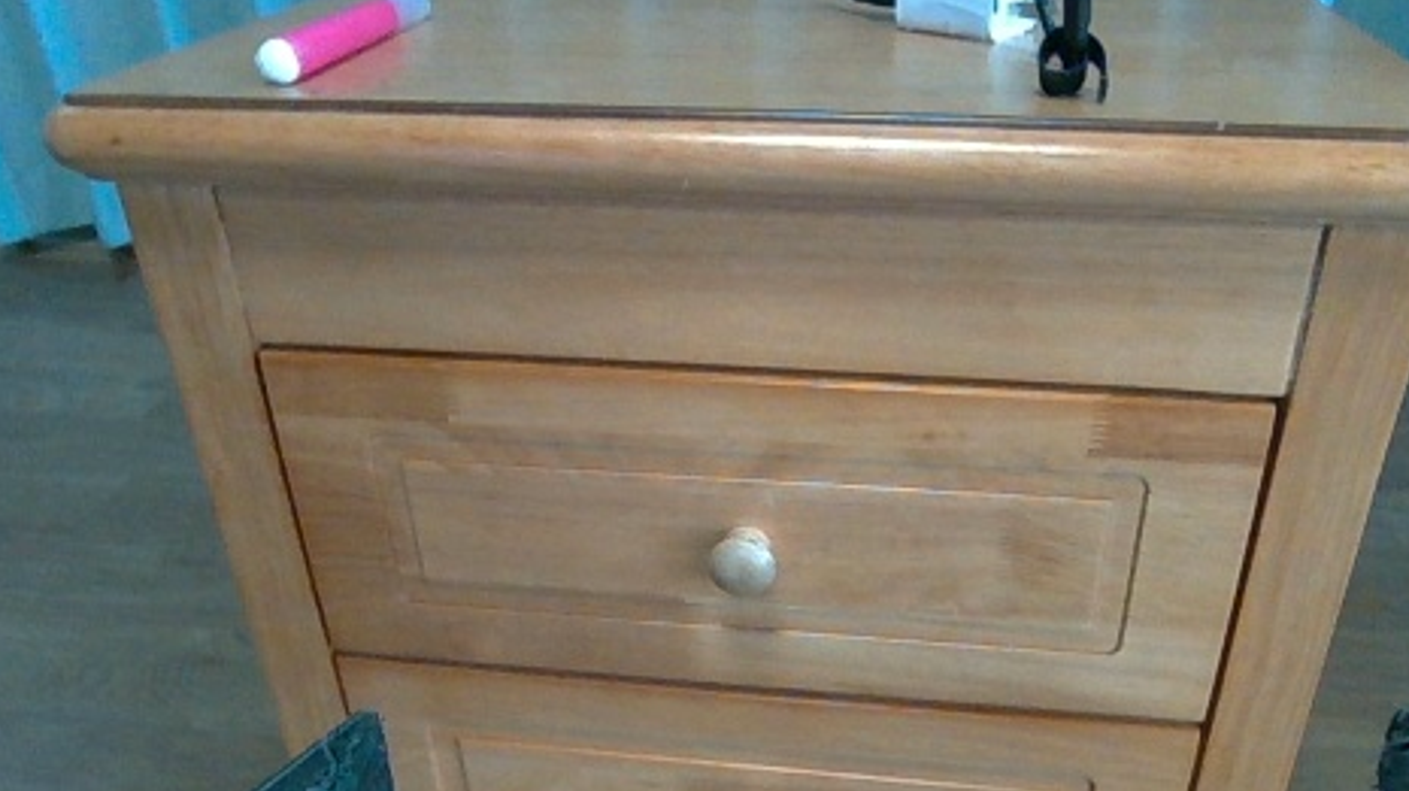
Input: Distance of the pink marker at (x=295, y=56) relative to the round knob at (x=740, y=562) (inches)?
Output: 9 in.
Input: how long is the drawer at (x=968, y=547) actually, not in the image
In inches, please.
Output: 14 in.
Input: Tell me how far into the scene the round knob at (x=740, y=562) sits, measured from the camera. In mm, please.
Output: 449 mm.
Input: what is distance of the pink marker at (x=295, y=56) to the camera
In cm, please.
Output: 42 cm.
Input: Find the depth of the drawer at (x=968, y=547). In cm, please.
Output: 45 cm.
